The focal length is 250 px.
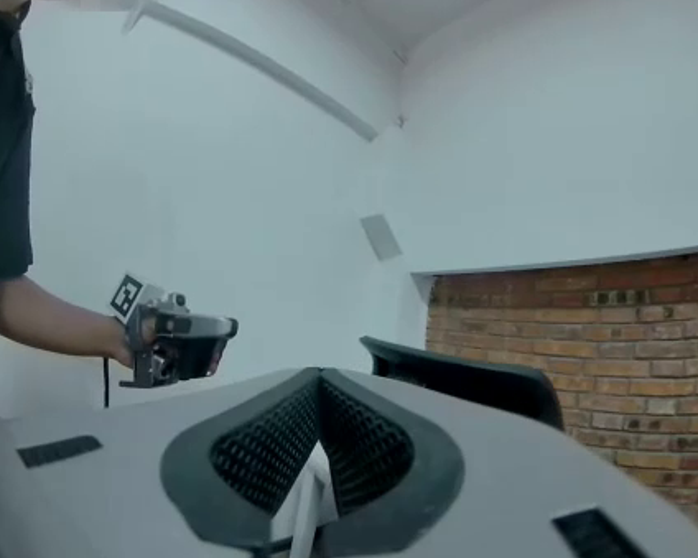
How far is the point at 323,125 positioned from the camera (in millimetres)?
1061

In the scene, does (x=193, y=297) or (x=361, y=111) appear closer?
(x=193, y=297)

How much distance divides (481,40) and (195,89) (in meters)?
1.609

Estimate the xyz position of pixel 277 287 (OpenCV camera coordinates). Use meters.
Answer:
(-0.264, 0.033, 0.899)

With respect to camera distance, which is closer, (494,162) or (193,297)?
(193,297)

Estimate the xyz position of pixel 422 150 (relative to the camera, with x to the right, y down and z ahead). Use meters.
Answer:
(0.404, -0.679, 1.216)

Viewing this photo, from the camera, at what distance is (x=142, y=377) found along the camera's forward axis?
0.253 metres

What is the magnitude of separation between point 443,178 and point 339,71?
790 millimetres

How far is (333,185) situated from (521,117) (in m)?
0.929

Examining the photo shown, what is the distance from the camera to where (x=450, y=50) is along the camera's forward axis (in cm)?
117.3

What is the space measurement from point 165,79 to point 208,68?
0.187 m

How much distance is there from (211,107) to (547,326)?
1.504 metres

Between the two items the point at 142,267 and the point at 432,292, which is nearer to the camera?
the point at 142,267

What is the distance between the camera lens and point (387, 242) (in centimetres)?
115.3

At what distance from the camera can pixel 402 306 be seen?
112.8 cm

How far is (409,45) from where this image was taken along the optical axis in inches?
54.31

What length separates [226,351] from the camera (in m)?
0.765

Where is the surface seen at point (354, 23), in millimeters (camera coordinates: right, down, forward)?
(75, -1637, 1143)

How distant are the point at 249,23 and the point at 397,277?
1362 millimetres

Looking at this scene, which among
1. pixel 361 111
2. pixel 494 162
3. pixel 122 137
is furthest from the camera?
pixel 361 111

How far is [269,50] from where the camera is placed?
2.614 ft

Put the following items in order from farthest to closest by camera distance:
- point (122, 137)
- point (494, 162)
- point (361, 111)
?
point (361, 111) → point (494, 162) → point (122, 137)

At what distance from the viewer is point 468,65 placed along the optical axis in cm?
108.1
